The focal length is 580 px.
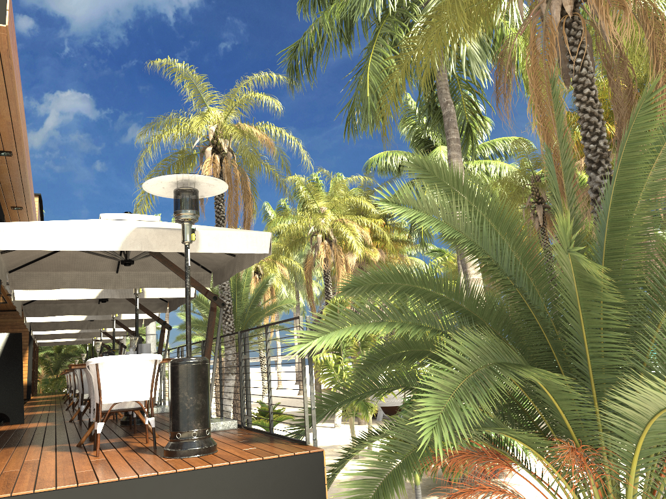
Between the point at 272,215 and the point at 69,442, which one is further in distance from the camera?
the point at 272,215

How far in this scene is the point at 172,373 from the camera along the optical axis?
174 inches

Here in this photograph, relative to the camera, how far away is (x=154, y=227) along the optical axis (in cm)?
523

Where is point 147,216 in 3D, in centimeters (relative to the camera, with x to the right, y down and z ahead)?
(-193, -23, 599)

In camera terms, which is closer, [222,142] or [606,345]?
[606,345]

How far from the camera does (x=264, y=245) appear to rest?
551 centimetres

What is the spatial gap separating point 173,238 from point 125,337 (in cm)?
2878

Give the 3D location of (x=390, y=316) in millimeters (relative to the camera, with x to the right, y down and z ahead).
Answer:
(472, 643, 4730)

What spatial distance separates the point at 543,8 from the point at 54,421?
9.18 m

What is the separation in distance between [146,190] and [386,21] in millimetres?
10483

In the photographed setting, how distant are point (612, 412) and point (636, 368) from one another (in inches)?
16.9

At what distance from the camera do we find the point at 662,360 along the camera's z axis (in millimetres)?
4524

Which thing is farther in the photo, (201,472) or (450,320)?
(450,320)

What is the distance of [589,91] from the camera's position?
290 inches

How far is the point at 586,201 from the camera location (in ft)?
62.1

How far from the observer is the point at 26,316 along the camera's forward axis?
9624 millimetres

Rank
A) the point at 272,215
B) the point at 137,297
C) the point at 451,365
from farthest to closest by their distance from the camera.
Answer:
1. the point at 272,215
2. the point at 137,297
3. the point at 451,365

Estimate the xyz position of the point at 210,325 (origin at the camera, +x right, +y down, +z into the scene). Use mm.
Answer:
(-1337, 954, 6289)

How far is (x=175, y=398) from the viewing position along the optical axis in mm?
4360

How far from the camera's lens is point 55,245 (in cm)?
473

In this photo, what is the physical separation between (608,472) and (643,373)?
91 cm

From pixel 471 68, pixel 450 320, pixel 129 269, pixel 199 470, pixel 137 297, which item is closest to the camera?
pixel 199 470

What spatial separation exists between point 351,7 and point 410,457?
10.0 metres
